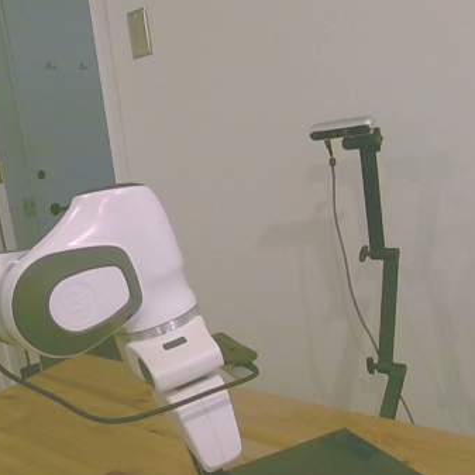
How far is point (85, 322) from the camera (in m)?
0.442
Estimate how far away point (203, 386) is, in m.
0.465
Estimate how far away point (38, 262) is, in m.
0.438
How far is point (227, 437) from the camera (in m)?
0.461
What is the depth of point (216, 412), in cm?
45.9
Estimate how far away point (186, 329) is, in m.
0.501
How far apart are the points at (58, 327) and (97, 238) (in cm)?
8.4
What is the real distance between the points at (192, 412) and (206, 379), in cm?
3.1
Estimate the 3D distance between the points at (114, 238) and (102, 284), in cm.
4.7
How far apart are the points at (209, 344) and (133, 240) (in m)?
0.112
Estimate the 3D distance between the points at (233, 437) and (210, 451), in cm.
2.2
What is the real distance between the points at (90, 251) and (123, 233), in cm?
3.7
